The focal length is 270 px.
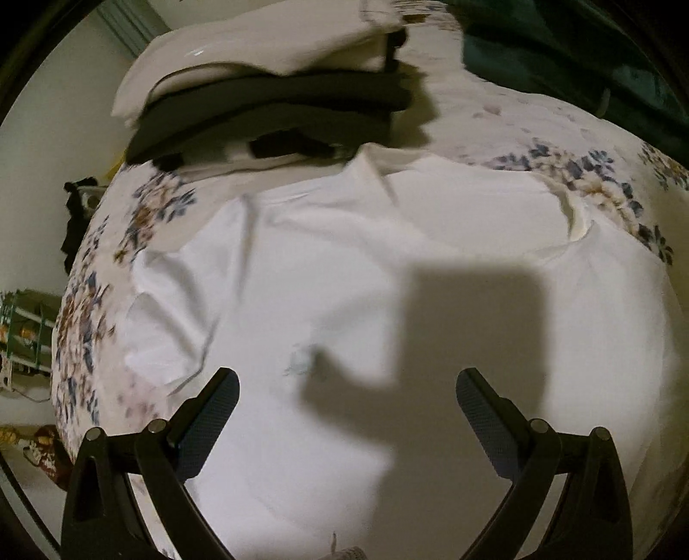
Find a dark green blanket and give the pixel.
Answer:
(581, 51)

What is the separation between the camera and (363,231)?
20.9 centimetres

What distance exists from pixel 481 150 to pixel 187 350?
1.132 ft

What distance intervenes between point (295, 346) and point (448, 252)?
5.26 inches

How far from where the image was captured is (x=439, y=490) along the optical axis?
13.0cm

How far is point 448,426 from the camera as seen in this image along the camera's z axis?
0.145 meters

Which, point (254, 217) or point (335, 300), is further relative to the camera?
point (254, 217)

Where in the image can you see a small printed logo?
(299,362)

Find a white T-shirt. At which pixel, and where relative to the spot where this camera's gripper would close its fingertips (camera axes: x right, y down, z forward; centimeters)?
[344,267], offset (0.0, -5.3, 7.1)

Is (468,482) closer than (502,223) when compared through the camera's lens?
Yes

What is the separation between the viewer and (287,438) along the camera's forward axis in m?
0.164

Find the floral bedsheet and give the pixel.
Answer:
[85, 327]

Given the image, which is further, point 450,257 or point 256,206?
point 256,206

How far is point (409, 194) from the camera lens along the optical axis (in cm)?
21.1

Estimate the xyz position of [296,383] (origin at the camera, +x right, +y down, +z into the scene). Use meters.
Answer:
(-0.035, 0.066, 0.179)

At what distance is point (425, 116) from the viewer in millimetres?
240

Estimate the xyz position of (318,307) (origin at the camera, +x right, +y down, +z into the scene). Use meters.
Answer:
(-0.020, 0.012, 0.196)

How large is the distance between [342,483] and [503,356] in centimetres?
13.9

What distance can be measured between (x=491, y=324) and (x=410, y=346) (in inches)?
2.36

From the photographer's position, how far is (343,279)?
0.199 meters

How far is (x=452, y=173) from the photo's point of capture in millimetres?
208
